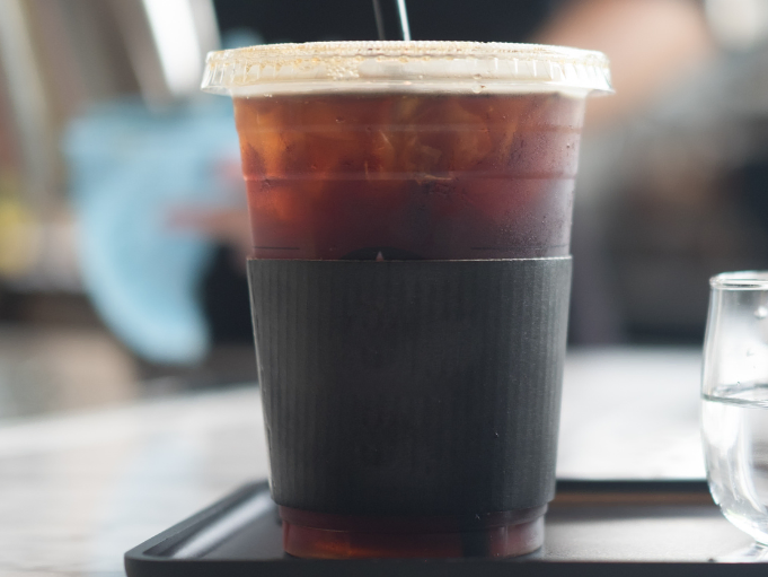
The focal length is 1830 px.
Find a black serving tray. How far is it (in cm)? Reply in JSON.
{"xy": [647, 561], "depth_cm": 43.4}
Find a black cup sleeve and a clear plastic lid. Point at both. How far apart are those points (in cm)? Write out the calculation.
Black cup sleeve: at (411, 382), depth: about 45.2 cm
Clear plastic lid: at (404, 70), depth: about 45.1 cm
Gap in the image plane: about 7.7 cm
Depth gap = 45.2 - 45.1 = 0.1 cm
Total distance = sqrt(gap in the image plane^2 + depth gap^2) = sqrt(7.7^2 + 0.1^2) = 7.7 cm
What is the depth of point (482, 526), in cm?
45.6
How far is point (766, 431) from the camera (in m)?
0.450
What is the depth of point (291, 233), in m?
0.462
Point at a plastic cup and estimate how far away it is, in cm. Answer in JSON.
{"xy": [406, 204], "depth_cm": 45.3}
